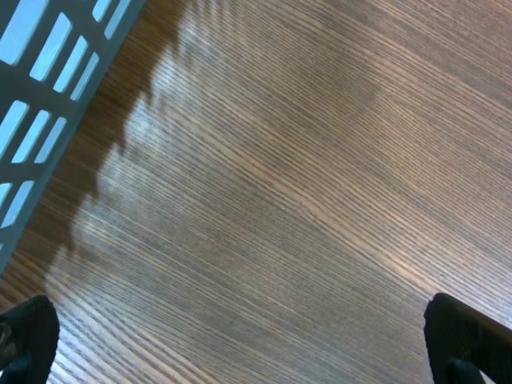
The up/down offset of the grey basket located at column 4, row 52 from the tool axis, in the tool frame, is 6.0cm up.
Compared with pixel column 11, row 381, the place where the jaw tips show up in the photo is higher.
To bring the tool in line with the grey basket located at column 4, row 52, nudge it left.
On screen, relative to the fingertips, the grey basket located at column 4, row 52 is higher.
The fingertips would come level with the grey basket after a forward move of 6.9cm.
